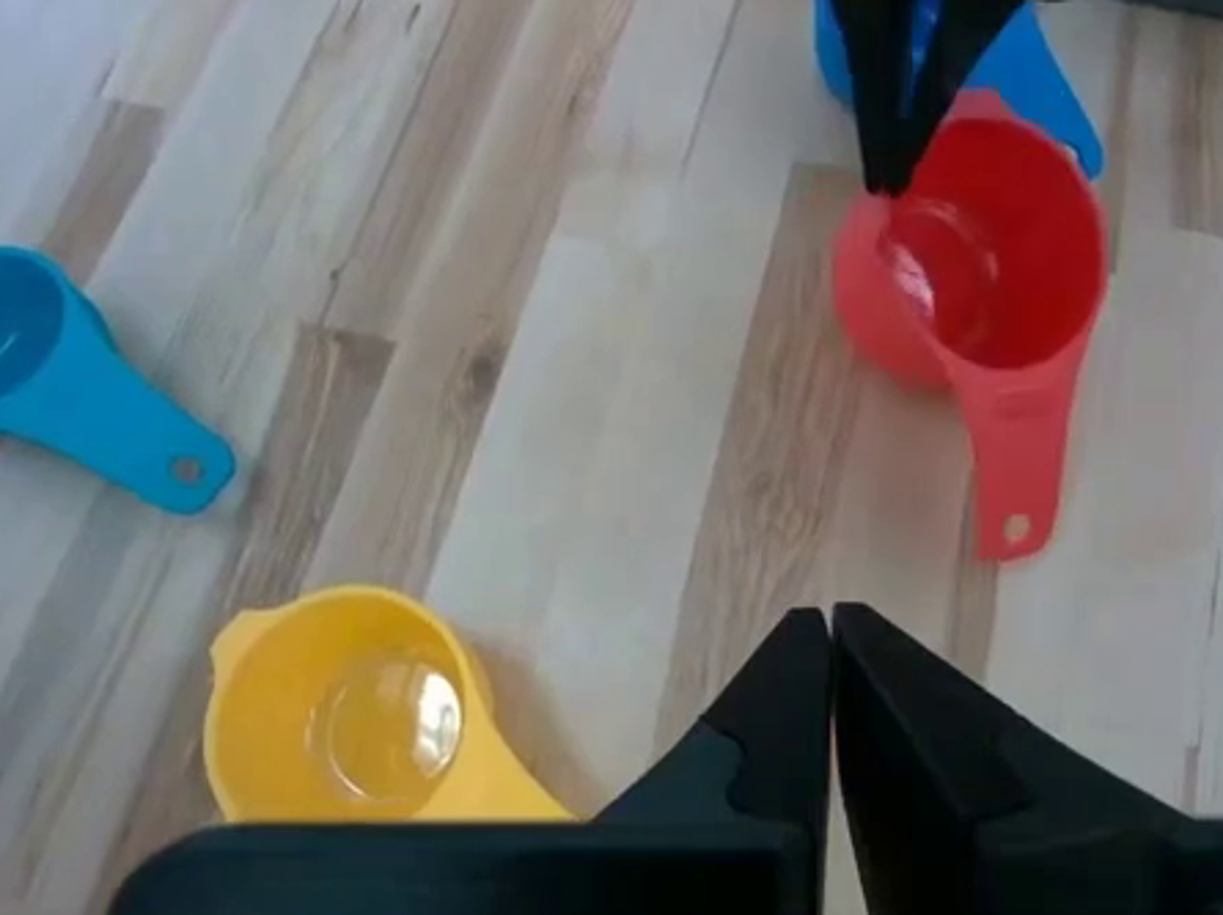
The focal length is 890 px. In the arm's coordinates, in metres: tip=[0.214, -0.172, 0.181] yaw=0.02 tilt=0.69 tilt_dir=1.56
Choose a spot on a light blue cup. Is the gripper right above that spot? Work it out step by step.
Light blue cup: at (1, 361)
Where the gripper would land: (764, 748)
Gap right in the picture ≈ -0.291 m
Gap up in the picture ≈ 0.141 m
Picture right, in the arm's axes = (cos(yaw), sin(yaw)) = (cos(0.02), sin(0.02)) = (1.000, 0.020)
Picture up, in the arm's axes = (-sin(yaw), cos(yaw)) = (-0.020, 1.000)
Move = gap right × picture right + gap up × picture up = -0.291 × (1.000, 0.020) + 0.141 × (-0.020, 1.000) = (-0.294, 0.135) m
Target = tip + move = (0.214, -0.172) + (-0.294, 0.135) = (-0.080, -0.037) m
Distance to move = √((-0.294)² + 0.135²) = 0.324 m
Lined up (within 0.02 m)? 0.324 ≥ 0.02, so no
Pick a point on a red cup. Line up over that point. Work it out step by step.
Red cup: at (971, 259)
Where the gripper would land: (764, 748)
Gap right in the picture ≈ 0.070 m
Gap up in the picture ≈ 0.159 m
Picture right, in the arm's axes = (cos(yaw), sin(yaw)) = (cos(0.02), sin(0.02)) = (1.000, 0.020)
Picture up, in the arm's axes = (-sin(yaw), cos(yaw)) = (-0.020, 1.000)
Move = gap right × picture right + gap up × picture up = 0.070 × (1.000, 0.020) + 0.159 × (-0.020, 1.000) = (0.067, 0.160) m
Target = tip + move = (0.214, -0.172) + (0.067, 0.160) = (0.281, -0.012) m
Distance to move = √(0.067² + 0.160²) = 0.173 m
Lined up before the move (within 0.02 m)? 0.173 ≥ 0.02, so no
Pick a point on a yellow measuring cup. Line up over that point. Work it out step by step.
Yellow measuring cup: at (355, 737)
Where the gripper would land: (764, 748)
Gap right in the picture ≈ -0.136 m
Gap up in the picture ≈ 0.003 m
Picture right, in the arm's axes = (cos(yaw), sin(yaw)) = (cos(0.02), sin(0.02)) = (1.000, 0.020)
Picture up, in the arm's axes = (-sin(yaw), cos(yaw)) = (-0.020, 1.000)
Move = gap right × picture right + gap up × picture up = -0.136 × (1.000, 0.020) + 0.003 × (-0.020, 1.000) = (-0.136, 0.000) m
Target = tip + move = (0.214, -0.172) + (-0.136, 0.000) = (0.078, -0.172) m
Distance to move = √((-0.136)² + 0.000²) = 0.136 m
Lined up before the move (within 0.02 m)? 0.136 ≥ 0.02, so no
